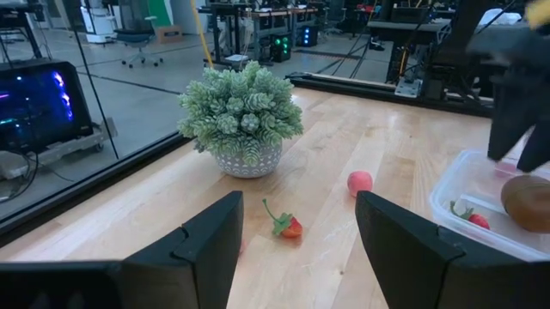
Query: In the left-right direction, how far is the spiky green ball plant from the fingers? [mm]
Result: 46 millimetres to the left
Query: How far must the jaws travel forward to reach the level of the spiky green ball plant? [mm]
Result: ~206 millimetres
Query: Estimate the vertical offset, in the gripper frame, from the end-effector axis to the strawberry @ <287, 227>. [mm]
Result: 105 millimetres down
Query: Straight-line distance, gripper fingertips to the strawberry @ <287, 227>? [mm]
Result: ~176 millimetres
